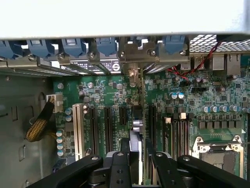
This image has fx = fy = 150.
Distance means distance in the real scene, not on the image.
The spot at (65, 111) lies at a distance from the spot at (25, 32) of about 6.4 inches.
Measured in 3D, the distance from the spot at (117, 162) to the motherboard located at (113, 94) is 5.0 inches.
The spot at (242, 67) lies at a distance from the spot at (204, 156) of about 5.4 inches.
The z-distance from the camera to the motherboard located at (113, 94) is 8.4 inches.
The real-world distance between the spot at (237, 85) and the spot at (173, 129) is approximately 4.4 inches.
